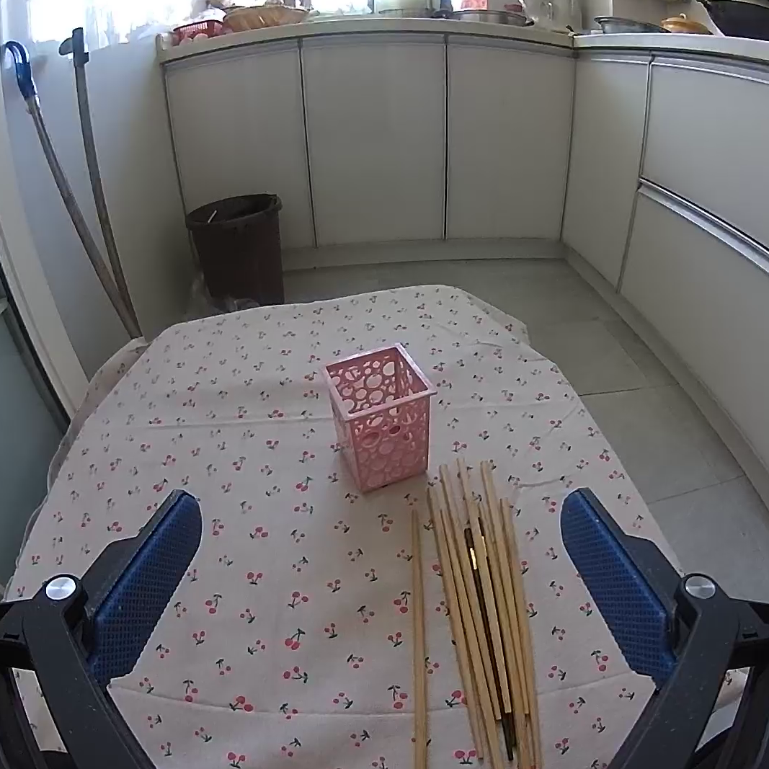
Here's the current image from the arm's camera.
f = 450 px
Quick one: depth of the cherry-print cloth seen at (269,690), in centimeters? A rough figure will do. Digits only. 25
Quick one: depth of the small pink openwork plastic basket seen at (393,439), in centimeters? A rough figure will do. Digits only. 36
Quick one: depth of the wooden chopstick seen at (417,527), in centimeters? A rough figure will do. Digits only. 36
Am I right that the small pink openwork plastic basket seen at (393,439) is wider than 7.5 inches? no
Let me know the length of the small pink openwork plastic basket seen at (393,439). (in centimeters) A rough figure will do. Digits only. 12
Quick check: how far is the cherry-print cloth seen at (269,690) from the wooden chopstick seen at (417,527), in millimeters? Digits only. 182
